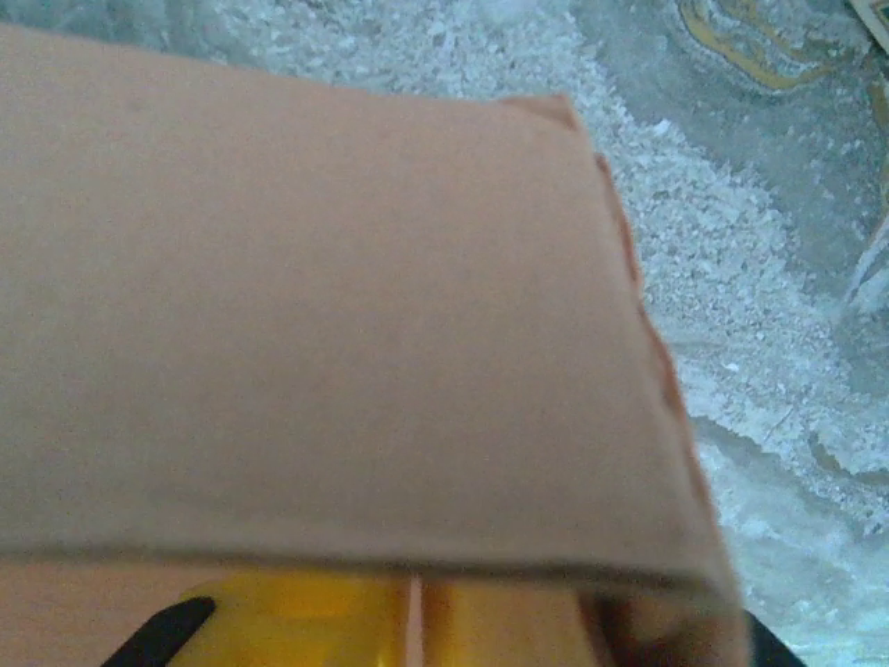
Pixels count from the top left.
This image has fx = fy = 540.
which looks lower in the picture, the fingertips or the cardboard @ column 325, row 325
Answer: the fingertips
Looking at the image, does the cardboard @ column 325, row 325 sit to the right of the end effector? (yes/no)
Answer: no
